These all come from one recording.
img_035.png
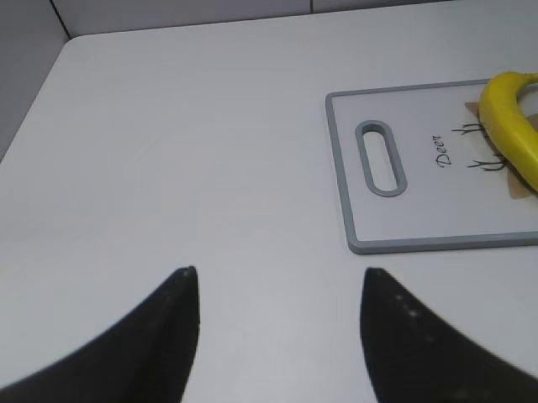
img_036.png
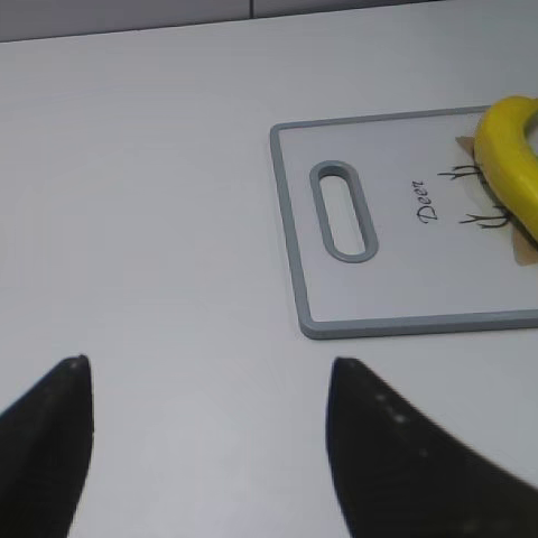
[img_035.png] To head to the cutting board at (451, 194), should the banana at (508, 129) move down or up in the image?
down
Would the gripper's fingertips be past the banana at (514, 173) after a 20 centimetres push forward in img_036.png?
No
